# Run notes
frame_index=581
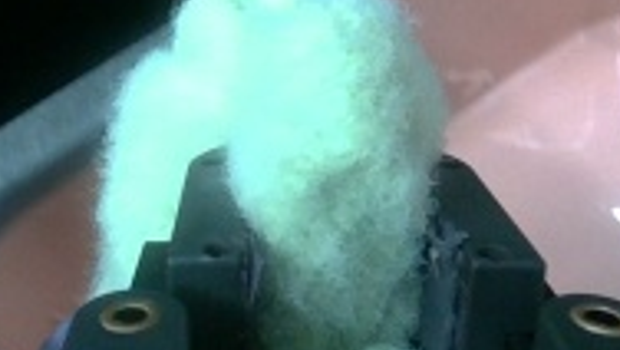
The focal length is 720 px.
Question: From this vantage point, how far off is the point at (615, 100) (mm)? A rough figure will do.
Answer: 256

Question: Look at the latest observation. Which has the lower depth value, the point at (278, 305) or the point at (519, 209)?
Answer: point at (278, 305)

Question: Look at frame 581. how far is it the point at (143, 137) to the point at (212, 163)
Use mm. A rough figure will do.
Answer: 14

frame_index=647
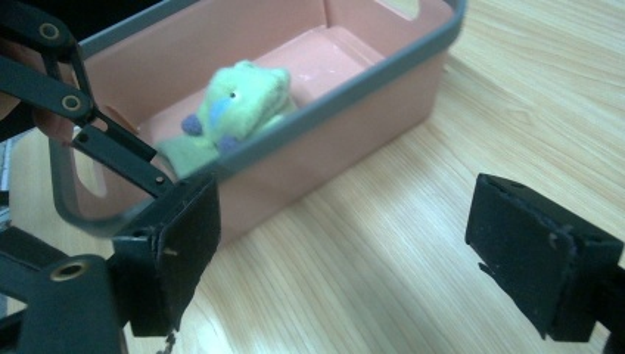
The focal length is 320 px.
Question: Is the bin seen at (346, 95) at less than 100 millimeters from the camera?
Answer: No

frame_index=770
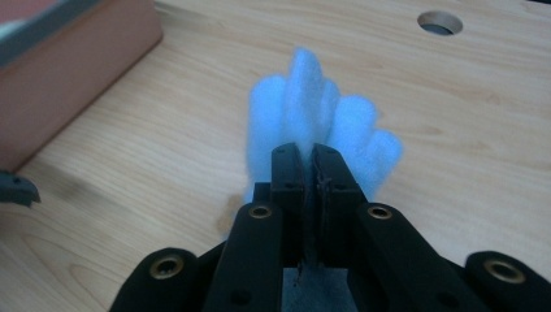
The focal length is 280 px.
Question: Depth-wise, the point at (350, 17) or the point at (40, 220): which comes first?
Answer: point at (40, 220)

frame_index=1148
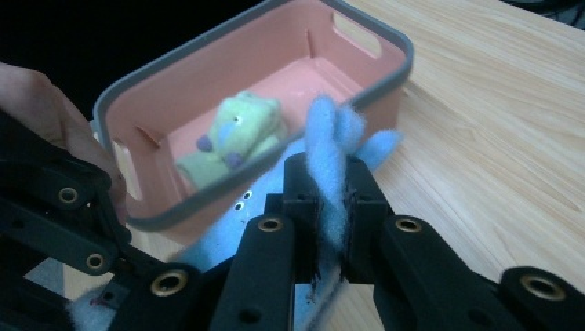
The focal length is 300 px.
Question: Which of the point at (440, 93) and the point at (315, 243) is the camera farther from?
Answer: point at (440, 93)

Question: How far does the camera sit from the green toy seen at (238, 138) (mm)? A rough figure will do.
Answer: 289

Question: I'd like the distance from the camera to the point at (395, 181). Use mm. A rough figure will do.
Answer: 276

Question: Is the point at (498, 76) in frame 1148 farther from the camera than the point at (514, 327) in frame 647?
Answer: Yes

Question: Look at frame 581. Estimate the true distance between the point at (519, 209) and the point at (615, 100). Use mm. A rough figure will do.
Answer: 53

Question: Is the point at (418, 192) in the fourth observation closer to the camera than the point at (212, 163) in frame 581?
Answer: No

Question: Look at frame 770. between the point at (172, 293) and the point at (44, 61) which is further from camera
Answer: point at (44, 61)

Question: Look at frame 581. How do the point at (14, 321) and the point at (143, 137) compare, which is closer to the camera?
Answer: point at (143, 137)

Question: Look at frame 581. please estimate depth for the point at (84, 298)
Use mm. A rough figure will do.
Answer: 246

